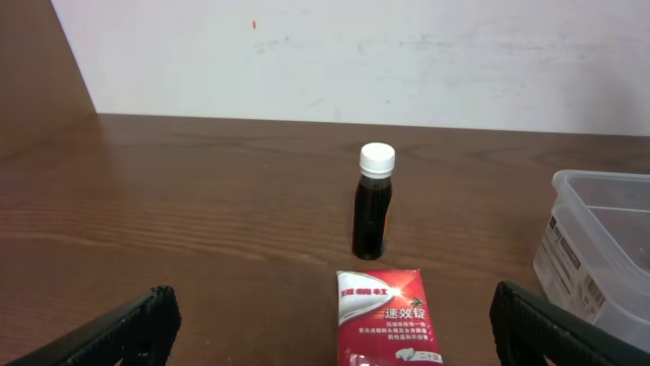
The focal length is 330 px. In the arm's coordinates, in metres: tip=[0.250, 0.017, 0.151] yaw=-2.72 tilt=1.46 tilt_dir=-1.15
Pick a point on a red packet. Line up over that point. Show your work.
Red packet: pixel (387, 334)
Where the gripper would land: below the picture
Error right in the picture ≈ 0.043 m
Error up in the picture ≈ 0.071 m
Picture right, in the arm's axes = (cos(yaw), sin(yaw)) = (cos(-2.72), sin(-2.72)) = (-0.912, -0.409)
Picture up, in the arm's axes = (-sin(yaw), cos(yaw)) = (0.409, -0.912)
Move = error right × picture right + error up × picture up = 0.043 × (-0.912, -0.409) + 0.071 × (0.409, -0.912) = (-0.010, -0.082) m
Target = tip + move = (0.250, 0.017) + (-0.010, -0.082) = (0.240, -0.065) m
Length of the move = √((-0.010)² + (-0.082)²) = 0.083 m
Already lined up (within 0.02 m)? 0.083 ≥ 0.02, so no
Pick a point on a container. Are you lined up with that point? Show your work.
Container: pixel (592, 258)
Where the gripper would land: below the picture
Error right in the picture ≈ 0.186 m
Error up in the picture ≈ 0.103 m
Picture right, in the arm's axes = (cos(yaw), sin(yaw)) = (cos(-2.72), sin(-2.72)) = (-0.912, -0.409)
Picture up, in the arm's axes = (-sin(yaw), cos(yaw)) = (0.409, -0.912)
Move = error right × picture right + error up × picture up = 0.186 × (-0.912, -0.409) + 0.103 × (0.409, -0.912) = (-0.128, -0.170) m
Target = tip + move = (0.250, 0.017) + (-0.128, -0.170) = (0.122, -0.153) m
Length of the move = √((-0.128)² + (-0.170)²) = 0.213 m
Lined up (within 0.02 m)? 0.213 ≥ 0.02, so no
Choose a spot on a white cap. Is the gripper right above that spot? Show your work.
White cap: pixel (378, 153)
Where the gripper would land: below the picture
Error right in the picture ≈ 0.043 m
Error up in the picture ≈ 0.189 m
Picture right, in the arm's axes = (cos(yaw), sin(yaw)) = (cos(-2.72), sin(-2.72)) = (-0.912, -0.409)
Picture up, in the arm's axes = (-sin(yaw), cos(yaw)) = (0.409, -0.912)
Move = error right × picture right + error up × picture up = 0.043 × (-0.912, -0.409) + 0.189 × (0.409, -0.912) = (0.038, -0.190) m
Target = tip + move = (0.250, 0.017) + (0.038, -0.190) = (0.288, -0.173) m
Length of the move = √(0.038² + (-0.190)²) = 0.194 m
Lined up (within 0.02 m)? 0.194 ≥ 0.02, so no
